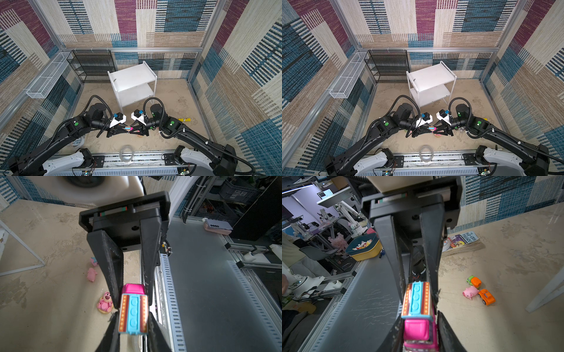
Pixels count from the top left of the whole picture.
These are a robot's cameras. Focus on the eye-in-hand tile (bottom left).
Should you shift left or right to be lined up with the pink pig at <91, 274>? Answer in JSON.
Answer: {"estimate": "left"}
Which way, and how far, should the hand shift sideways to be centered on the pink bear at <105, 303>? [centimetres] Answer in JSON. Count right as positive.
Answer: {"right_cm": -9.3}
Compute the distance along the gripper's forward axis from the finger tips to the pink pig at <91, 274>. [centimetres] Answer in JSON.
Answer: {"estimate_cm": 24.3}
